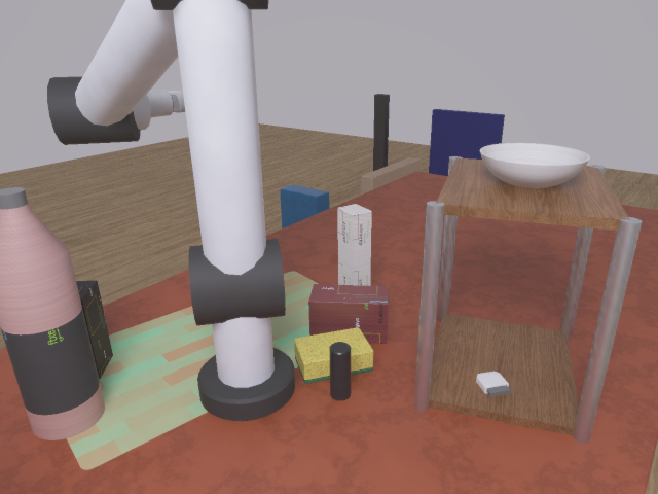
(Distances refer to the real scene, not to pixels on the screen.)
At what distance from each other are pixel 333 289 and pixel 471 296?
0.961ft

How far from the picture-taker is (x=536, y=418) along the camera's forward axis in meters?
0.648

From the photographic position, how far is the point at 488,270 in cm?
107.8

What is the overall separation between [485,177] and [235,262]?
0.347 meters

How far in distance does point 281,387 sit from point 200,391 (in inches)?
4.23

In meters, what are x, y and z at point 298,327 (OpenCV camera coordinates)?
(-0.052, 0.139, 0.880)

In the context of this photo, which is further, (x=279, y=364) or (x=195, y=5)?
(x=279, y=364)

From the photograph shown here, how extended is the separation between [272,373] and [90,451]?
24.0 cm

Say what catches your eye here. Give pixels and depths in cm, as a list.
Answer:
- box (350,310): 81.2 cm
- bowl (534,156): 69.3 cm
- plug (492,384): 69.3 cm
- bottle (41,320): 58.5 cm

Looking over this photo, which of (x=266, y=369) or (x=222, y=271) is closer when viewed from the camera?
(x=222, y=271)

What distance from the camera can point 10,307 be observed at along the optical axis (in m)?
0.572

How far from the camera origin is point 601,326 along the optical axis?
1.850ft

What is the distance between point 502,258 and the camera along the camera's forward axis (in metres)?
1.131

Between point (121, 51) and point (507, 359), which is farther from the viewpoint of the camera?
point (507, 359)

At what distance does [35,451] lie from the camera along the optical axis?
630mm

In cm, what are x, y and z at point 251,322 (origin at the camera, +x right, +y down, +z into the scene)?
(-9.8, 9.6, 64.7)

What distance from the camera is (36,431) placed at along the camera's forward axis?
0.648m

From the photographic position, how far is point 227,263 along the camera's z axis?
1.988 ft
